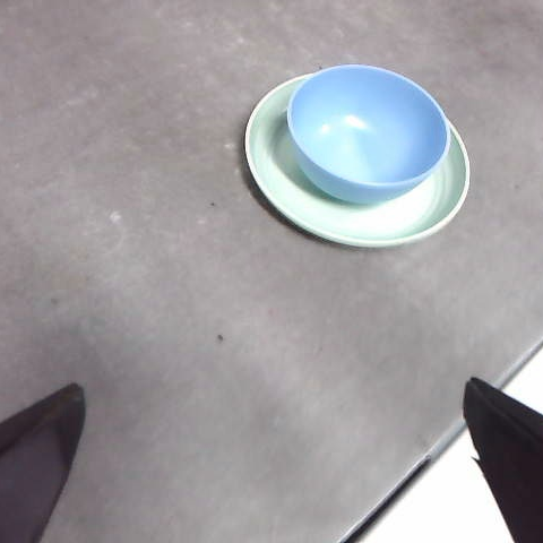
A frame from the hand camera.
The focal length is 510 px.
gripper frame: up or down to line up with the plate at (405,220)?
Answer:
down
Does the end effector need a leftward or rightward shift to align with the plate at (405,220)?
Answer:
right
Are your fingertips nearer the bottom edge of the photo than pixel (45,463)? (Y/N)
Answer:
N
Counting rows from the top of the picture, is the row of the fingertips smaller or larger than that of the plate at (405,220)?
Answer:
larger
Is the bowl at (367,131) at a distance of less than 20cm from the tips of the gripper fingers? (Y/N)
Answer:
N
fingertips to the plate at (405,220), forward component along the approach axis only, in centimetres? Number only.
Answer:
33.0
